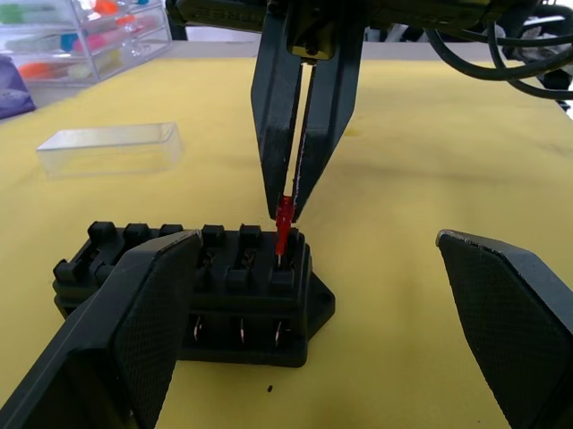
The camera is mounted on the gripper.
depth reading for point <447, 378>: 115 millimeters
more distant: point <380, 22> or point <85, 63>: point <85, 63>
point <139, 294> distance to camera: 65 millimeters
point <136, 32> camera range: 596 millimeters
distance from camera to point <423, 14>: 118 millimeters
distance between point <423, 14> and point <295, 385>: 133 millimeters
